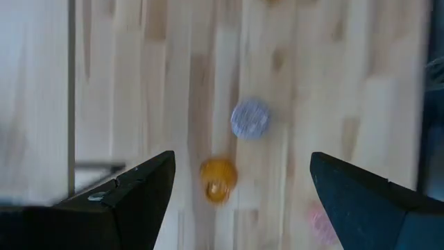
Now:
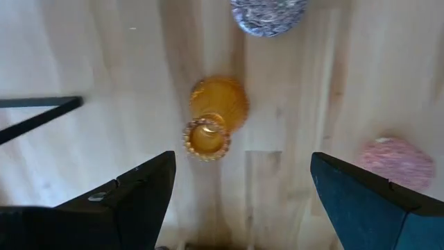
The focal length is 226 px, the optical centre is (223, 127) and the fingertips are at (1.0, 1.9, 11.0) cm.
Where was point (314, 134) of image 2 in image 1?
[279, 197]
